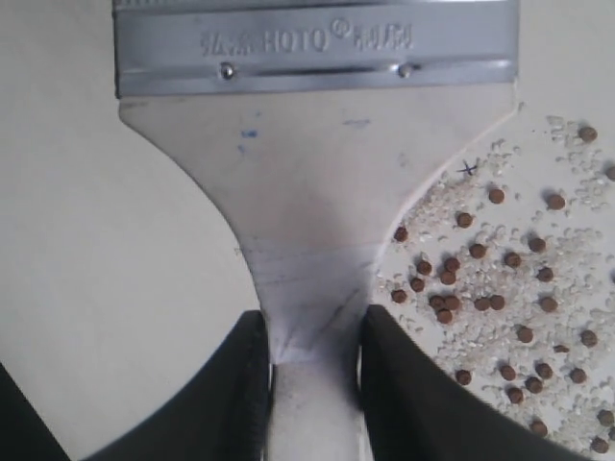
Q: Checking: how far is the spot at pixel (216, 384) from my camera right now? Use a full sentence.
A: The spot at pixel (216, 384) is at a depth of 3.3 in.
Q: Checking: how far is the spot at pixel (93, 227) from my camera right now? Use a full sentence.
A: The spot at pixel (93, 227) is at a depth of 11.8 in.
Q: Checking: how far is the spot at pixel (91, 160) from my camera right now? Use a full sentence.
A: The spot at pixel (91, 160) is at a depth of 11.7 in.
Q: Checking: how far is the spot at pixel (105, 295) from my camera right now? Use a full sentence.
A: The spot at pixel (105, 295) is at a depth of 12.0 in.
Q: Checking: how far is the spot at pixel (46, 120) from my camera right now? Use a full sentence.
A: The spot at pixel (46, 120) is at a depth of 11.8 in.
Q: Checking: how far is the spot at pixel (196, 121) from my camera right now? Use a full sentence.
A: The spot at pixel (196, 121) is at a depth of 4.2 in.
